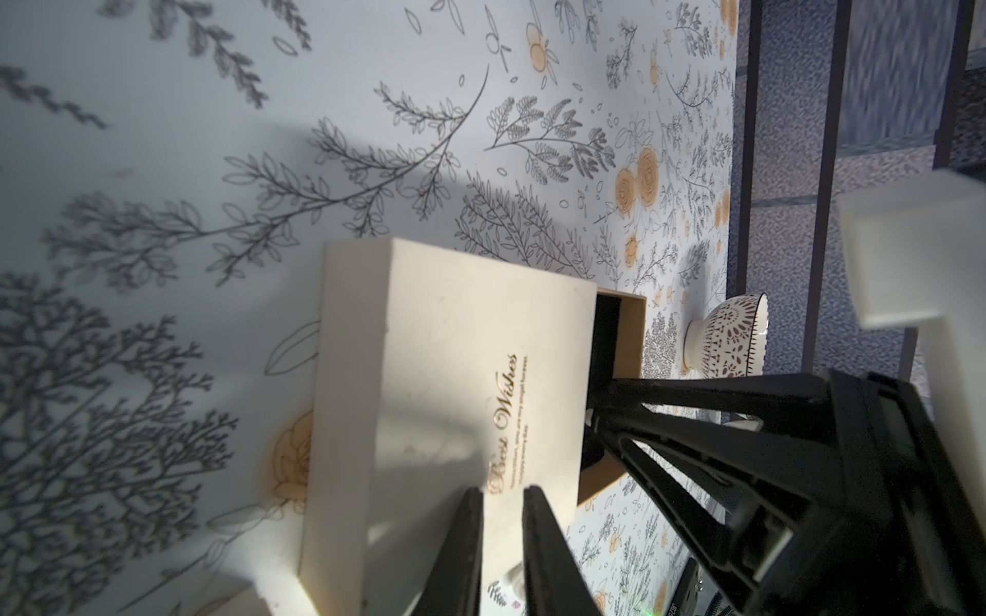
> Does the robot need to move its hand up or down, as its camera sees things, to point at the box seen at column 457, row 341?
up
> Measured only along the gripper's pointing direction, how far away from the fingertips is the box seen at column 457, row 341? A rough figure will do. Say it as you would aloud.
one centimetre
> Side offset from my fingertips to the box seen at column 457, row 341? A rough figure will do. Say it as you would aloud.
left one centimetre
